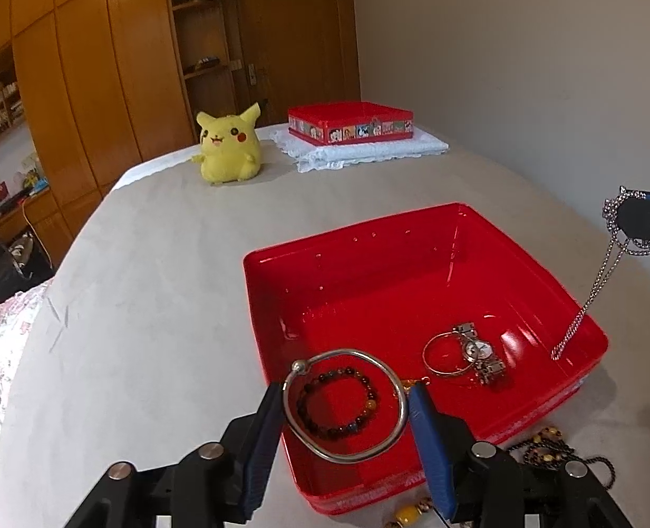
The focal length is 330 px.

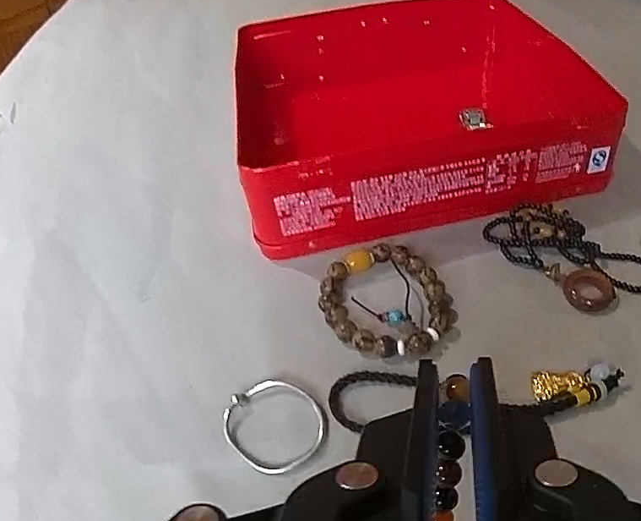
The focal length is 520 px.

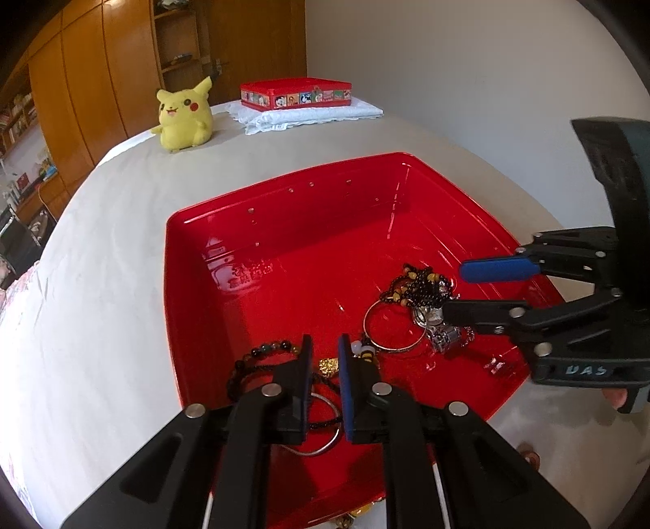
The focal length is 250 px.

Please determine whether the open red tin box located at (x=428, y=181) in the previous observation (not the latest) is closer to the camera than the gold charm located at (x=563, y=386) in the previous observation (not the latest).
no
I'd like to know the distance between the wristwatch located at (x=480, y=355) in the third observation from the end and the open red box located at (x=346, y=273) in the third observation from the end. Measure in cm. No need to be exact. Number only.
16
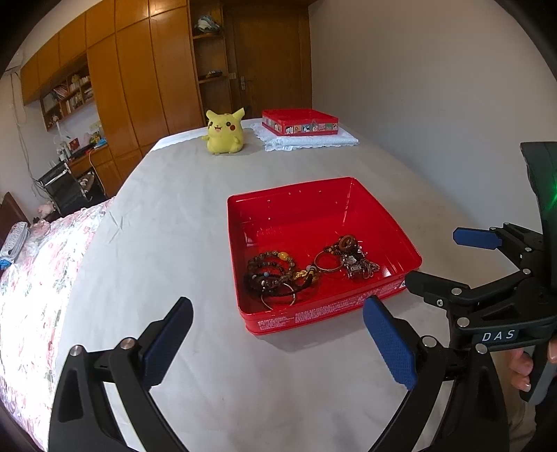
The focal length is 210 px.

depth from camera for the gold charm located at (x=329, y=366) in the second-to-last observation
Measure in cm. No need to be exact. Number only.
17
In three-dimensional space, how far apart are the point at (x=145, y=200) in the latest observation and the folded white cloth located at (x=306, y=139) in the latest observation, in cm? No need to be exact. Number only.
55
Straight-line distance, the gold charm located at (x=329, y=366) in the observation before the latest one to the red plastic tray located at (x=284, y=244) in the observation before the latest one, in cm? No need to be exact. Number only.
13
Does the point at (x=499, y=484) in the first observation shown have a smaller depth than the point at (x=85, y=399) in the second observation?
yes
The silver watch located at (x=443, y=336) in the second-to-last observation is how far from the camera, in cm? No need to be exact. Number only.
16
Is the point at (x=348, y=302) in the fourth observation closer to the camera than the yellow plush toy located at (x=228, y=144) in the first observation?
yes
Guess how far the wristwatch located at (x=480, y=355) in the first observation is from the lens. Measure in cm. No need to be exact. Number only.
25
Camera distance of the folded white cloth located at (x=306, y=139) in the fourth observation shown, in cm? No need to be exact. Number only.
67
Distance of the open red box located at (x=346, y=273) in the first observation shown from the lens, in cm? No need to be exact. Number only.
35
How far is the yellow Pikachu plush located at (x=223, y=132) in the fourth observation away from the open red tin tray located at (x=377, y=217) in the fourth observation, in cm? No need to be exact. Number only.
52
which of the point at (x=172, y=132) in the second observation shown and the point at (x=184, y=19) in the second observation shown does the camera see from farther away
point at (x=184, y=19) in the second observation shown
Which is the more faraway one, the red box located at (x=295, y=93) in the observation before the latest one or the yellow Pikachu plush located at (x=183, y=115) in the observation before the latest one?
red box
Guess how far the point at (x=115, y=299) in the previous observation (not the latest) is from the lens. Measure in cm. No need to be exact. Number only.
20
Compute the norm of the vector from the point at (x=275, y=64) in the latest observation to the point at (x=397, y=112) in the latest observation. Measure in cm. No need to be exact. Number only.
171
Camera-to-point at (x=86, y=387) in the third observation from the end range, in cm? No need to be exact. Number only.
27
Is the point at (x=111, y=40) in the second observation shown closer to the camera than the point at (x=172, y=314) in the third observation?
no
